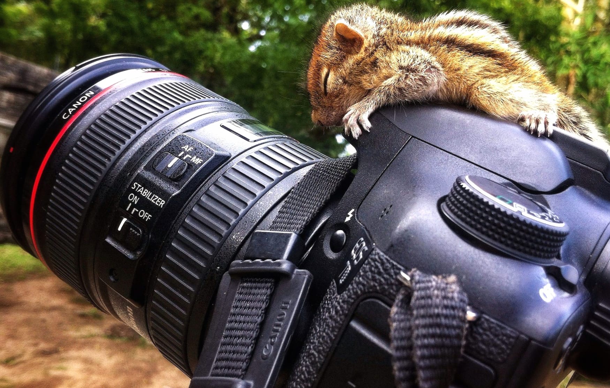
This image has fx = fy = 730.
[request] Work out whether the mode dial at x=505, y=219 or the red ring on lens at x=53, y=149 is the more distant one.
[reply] the red ring on lens
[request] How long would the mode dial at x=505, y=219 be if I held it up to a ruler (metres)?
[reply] 0.027m
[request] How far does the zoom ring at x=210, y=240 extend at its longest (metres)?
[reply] 0.070m
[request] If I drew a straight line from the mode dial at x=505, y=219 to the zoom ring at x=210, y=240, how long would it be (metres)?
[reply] 0.090m
